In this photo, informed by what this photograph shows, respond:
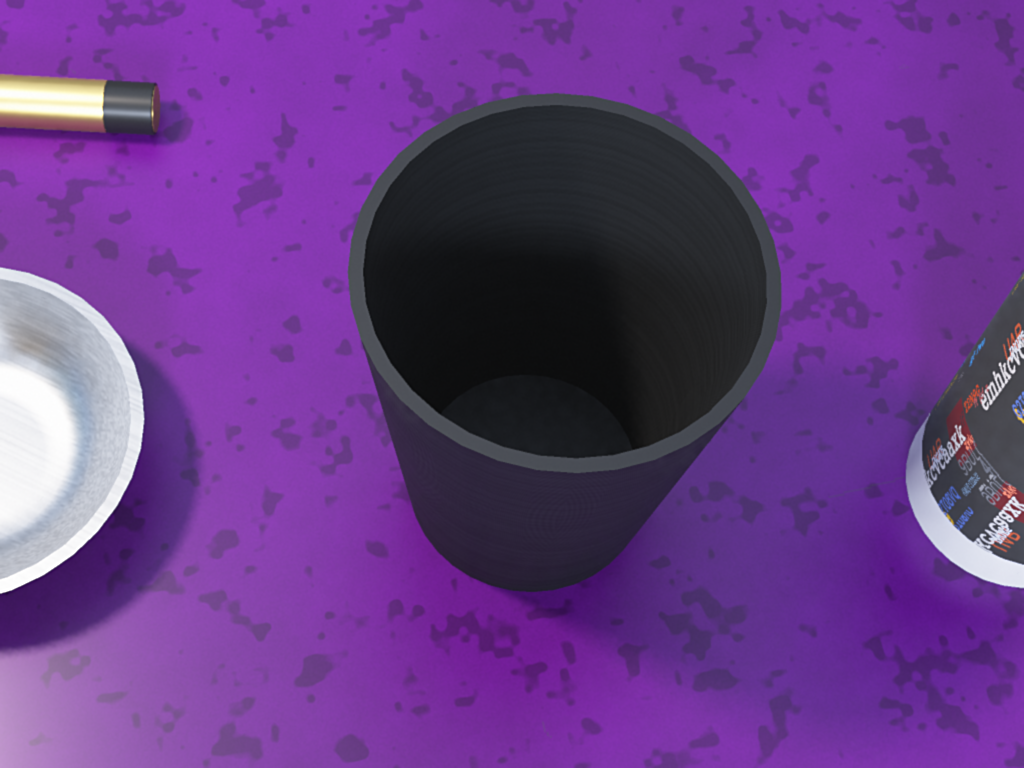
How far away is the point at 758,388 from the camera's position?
1.491 ft

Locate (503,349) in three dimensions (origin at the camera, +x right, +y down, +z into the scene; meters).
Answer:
(-0.002, -0.009, 0.436)

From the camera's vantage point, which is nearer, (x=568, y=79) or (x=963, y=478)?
(x=963, y=478)

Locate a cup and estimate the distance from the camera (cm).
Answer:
(556, 325), 42.8 cm

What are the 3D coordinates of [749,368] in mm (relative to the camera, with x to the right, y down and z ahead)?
(47, -3, 338)

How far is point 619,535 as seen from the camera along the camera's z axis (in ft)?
1.281

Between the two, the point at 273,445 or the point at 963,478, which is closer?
the point at 963,478

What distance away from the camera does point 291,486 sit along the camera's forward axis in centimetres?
43.4

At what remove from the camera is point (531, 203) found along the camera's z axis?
389 mm

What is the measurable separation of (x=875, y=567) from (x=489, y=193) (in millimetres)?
141

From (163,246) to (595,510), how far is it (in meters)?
0.166

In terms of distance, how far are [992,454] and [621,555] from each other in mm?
95

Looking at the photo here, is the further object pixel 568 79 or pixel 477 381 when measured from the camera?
pixel 568 79

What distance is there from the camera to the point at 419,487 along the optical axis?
0.384m

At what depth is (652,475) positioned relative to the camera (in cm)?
34.2

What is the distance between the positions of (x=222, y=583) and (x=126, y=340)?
0.072 metres

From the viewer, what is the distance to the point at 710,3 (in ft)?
1.673

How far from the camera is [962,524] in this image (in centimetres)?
42.1
